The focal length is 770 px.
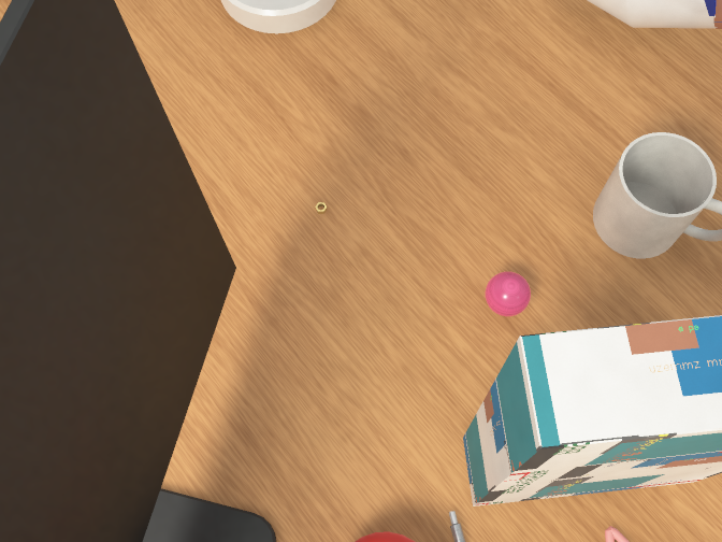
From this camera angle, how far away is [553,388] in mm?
371

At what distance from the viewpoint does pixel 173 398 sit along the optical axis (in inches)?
21.14

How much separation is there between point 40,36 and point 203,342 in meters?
0.320

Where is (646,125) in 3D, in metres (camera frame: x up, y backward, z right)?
(0.145, -0.761, 0.285)

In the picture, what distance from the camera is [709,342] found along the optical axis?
378 mm

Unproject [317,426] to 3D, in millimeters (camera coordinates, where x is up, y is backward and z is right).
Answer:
(-132, -657, -37)

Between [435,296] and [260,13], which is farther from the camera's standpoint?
[260,13]

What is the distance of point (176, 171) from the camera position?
0.450 metres

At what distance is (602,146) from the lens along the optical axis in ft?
2.471

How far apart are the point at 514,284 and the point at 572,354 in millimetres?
284

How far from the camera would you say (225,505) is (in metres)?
0.626

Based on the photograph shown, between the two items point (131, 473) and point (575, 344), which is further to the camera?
point (131, 473)

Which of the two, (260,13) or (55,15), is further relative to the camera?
(260,13)

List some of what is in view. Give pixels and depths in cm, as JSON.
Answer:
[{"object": "plug", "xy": [456, 528], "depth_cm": 61.4}, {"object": "mug", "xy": [662, 187], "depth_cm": 72.3}, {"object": "ball", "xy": [507, 294], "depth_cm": 65.7}, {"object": "box", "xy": [663, 401], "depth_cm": 36.7}]

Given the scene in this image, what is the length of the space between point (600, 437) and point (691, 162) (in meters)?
0.394

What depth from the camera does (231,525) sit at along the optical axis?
0.619 metres

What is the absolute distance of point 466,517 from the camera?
62.6cm

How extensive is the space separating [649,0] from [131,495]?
0.617 metres
